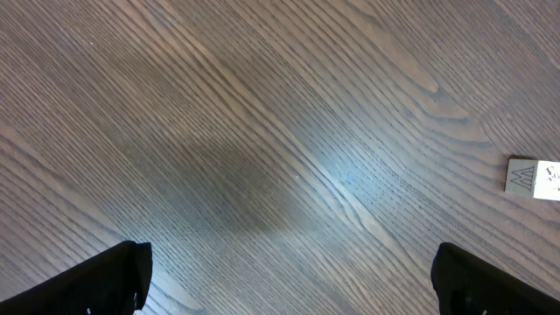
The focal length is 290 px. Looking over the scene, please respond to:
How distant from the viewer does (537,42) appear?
25.5 centimetres

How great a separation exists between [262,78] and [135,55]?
0.352 ft

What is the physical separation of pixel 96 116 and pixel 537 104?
1.276 ft

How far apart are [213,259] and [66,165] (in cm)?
14.6

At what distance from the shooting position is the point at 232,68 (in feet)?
0.791

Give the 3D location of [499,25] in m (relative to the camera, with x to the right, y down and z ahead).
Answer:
(0.196, -0.119, 0.253)

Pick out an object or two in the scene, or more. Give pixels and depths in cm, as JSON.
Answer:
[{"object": "single printed cube", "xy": [532, 178], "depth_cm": 22.9}]

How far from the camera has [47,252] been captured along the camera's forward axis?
23.7 centimetres

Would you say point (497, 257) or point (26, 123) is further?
point (497, 257)

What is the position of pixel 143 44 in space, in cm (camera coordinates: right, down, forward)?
(-11.5, -9.6, 23.6)

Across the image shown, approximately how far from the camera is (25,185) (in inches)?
9.20

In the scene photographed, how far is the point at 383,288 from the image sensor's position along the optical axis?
253 mm

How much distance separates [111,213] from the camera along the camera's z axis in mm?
238

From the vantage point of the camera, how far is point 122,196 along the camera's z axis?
0.238 meters

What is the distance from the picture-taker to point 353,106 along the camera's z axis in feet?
0.814

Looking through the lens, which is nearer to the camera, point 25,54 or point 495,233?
point 25,54

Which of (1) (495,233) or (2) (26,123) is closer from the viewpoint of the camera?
(2) (26,123)

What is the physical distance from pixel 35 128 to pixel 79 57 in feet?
0.226
